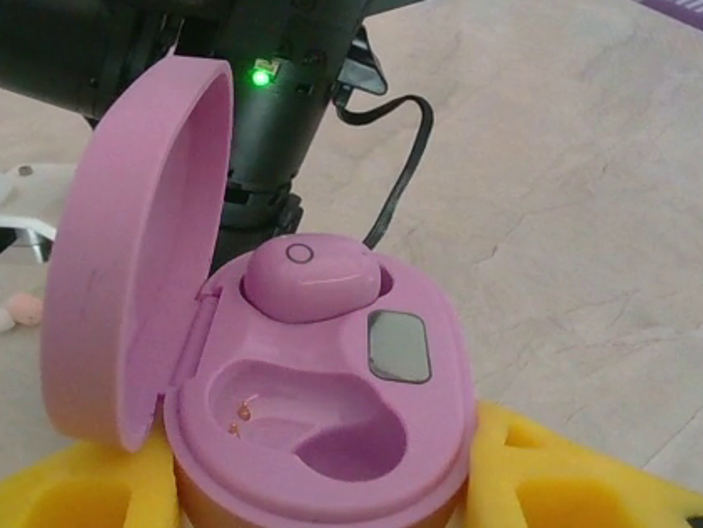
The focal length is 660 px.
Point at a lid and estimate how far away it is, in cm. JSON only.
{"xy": [127, 249], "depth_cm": 5.9}
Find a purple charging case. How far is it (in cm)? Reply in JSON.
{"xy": [344, 441], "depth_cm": 8.2}
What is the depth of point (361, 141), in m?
0.504
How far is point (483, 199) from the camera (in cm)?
46.1
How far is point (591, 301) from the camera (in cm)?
39.7
